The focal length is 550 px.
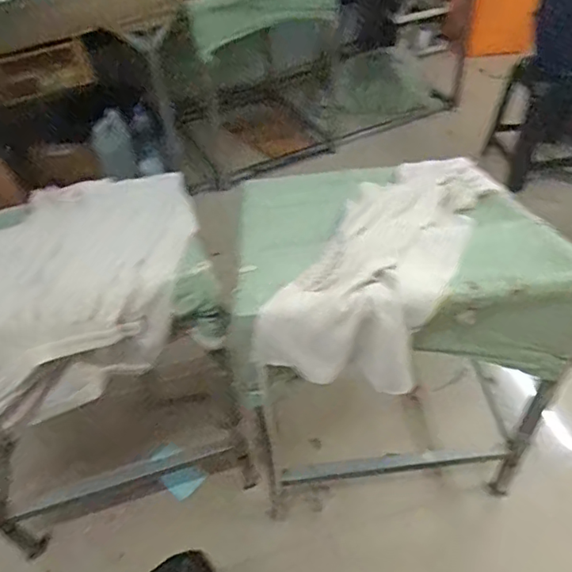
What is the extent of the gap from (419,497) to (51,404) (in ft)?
2.94

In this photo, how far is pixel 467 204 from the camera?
117.6 cm

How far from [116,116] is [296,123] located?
0.76m

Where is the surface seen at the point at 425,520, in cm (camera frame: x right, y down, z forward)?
(33.0, 55.8, 130.2)

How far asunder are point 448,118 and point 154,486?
1.93 m

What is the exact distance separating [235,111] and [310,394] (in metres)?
1.29

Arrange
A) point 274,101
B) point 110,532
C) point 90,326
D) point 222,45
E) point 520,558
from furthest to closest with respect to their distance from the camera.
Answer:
point 274,101
point 222,45
point 110,532
point 520,558
point 90,326

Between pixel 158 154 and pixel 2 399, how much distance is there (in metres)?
1.54

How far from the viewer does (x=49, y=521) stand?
1.37 m

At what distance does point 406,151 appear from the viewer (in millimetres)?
2482

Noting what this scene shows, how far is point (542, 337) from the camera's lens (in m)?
0.94

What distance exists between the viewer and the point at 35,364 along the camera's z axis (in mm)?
814

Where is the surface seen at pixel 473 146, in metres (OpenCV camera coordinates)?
(0.826, -0.617, 2.417)

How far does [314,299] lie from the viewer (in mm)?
846

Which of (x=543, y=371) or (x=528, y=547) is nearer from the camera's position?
(x=543, y=371)

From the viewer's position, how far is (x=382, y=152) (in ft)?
8.16

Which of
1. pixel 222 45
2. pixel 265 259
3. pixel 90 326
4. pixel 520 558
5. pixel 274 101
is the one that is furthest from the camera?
pixel 274 101

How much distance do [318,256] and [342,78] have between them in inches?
64.38

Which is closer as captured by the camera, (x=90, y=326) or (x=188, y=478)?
(x=90, y=326)

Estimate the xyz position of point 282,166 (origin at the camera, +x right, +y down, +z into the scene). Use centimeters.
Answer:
(-1.6, -52.5, 241.2)

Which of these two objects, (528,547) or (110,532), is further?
(110,532)

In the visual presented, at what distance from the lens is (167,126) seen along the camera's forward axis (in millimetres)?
2189

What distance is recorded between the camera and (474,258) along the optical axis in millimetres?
1002
